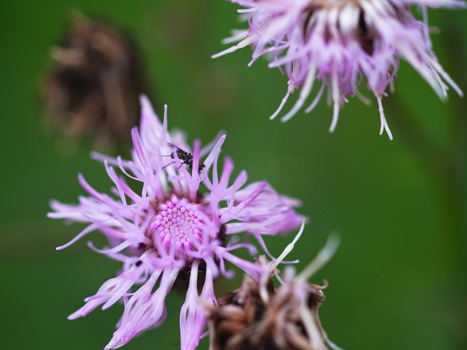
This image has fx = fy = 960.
Query: Please tell me the depth of the withered flower head located at (274, 340) as seen from the camera. Roughly is fine. Spell it out.
Result: Eight centimetres.
Query: What depth would a depth sensor at the camera report for the pink thistle flower head located at (172, 226)? Roughly is fine. Spell it out.
Result: Nine centimetres.
Query: How far into the scene is point (332, 13), counting from the camera? Roughly is fine. Spell it out.
Result: Nine centimetres.
Query: What's the depth of point (389, 41) in this frame? Roughly is fine. Spell it out.
Result: Eight centimetres.
Query: Is point (348, 38) nearer than 10 centimetres to the camera or not? Reply YES or NO.
Result: YES.
Query: Could you check if point (203, 252) is closer to the camera than 6.1 centimetres? Reply YES or NO.
Result: NO.
Query: What is the true 3D distance from point (348, 38) to the pink thistle flower head located at (172, 226)? Roughly is fine. Spell it out.
Result: Two centimetres.
